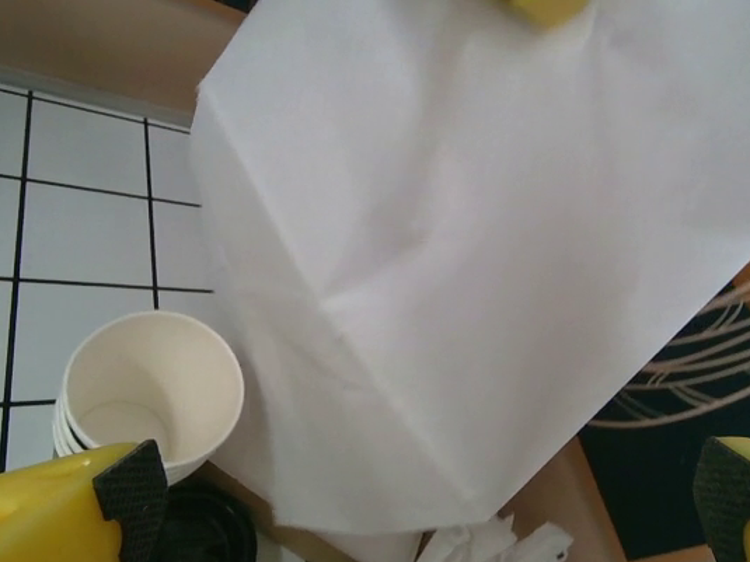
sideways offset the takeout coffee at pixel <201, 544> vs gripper left 6.0 inches
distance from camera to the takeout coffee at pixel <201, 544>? 14.9 inches
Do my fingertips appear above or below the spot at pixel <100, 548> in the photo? above
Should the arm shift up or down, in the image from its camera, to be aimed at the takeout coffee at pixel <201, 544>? down
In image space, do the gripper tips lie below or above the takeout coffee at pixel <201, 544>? above
